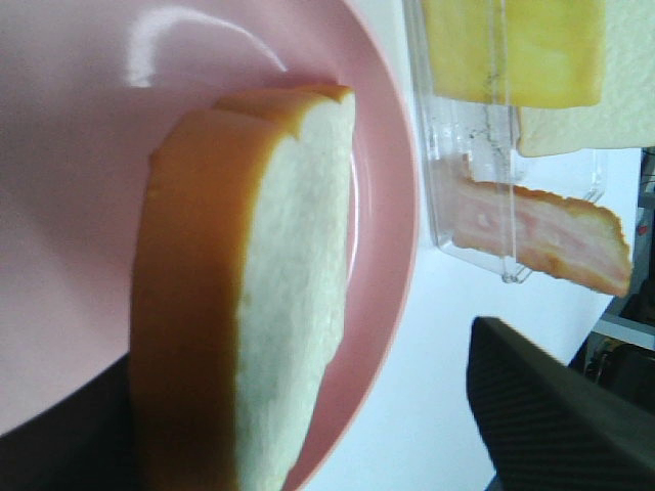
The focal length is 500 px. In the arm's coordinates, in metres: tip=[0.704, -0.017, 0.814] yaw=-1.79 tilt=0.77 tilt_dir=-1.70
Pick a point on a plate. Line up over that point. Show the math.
Plate: pixel (98, 79)
Where the gripper would land: (164, 264)
Error right in the image ≈ -0.015 m
Error up in the image ≈ 0.061 m
Image right, in the arm's axes = (cos(yaw), sin(yaw)) = (cos(-1.79), sin(-1.79)) = (-0.217, -0.976)
Image up, in the arm's axes = (-sin(yaw), cos(yaw)) = (0.976, -0.217)
Move = error right * image right + error up * image up = -0.015 * (-0.217, -0.976) + 0.061 * (0.976, -0.217) = (0.063, 0.001) m
Goal = tip + move = (0.704, -0.017) + (0.063, 0.001) = (0.767, -0.016) m
Distance to move = sqrt(0.063^2 + 0.001^2) = 0.063 m
Lined up already (within 0.02 m)? 0.063 >= 0.02, so no
